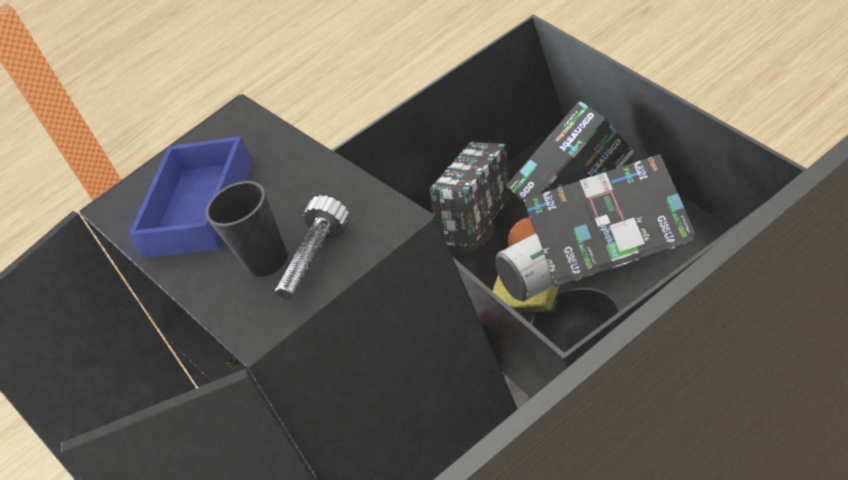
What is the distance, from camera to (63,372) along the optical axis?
5.605 ft

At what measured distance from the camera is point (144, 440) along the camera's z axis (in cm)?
137.0

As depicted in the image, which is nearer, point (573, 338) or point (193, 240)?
point (193, 240)

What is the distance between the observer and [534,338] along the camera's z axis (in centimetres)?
161.2

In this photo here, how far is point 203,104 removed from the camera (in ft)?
13.871

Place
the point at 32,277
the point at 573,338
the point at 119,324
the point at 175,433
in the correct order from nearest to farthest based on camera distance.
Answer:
1. the point at 175,433
2. the point at 32,277
3. the point at 119,324
4. the point at 573,338

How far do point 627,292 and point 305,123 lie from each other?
7.278ft

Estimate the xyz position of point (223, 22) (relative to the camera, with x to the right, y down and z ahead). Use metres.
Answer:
(-0.692, -0.751, 4.559)

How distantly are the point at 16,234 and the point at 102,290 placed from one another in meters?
2.471

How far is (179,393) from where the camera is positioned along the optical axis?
6.102 feet

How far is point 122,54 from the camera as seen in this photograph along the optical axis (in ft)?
15.166

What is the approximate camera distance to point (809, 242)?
3.762ft

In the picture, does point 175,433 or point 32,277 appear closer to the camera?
point 175,433

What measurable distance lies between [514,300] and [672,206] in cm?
26.4

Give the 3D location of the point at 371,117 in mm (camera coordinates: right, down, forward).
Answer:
(-155, -361, 3889)

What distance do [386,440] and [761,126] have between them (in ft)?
6.831

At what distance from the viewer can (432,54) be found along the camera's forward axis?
4022 mm
